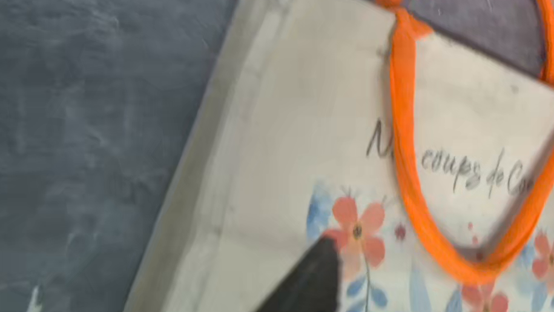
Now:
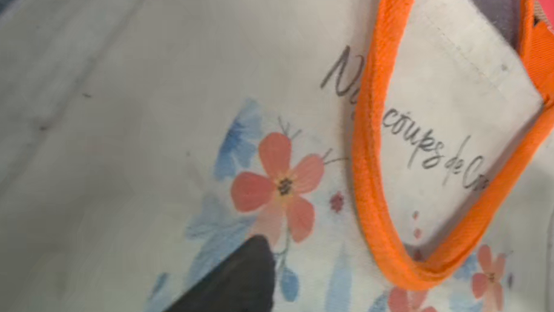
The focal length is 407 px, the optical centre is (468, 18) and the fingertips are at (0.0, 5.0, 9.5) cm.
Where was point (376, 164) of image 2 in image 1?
[419, 197]
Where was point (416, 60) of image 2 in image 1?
[435, 109]
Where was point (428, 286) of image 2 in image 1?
[492, 277]
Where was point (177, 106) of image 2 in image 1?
[277, 199]
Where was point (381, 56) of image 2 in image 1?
[400, 120]
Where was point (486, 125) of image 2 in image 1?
[516, 138]
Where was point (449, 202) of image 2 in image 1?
[498, 207]
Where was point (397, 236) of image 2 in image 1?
[452, 245]
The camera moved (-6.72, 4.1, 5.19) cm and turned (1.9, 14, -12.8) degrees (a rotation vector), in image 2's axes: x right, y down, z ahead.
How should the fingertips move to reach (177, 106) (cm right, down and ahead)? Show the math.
Same point in image 1: (277, 199)
Lens distortion: small, but non-square pixels can throw off triangulation
Depth by eye ≈ 14.4 cm
Right of the camera ≈ -10.3 cm
Down from the camera ≈ 2.9 cm
From the fingertips = (right, down, depth) − fingertips = (-10.3, 2.9, 14.4) − (0.0, 5.0, 9.5) = (-10.3, -2.1, 4.9) cm
Between the fingers? no
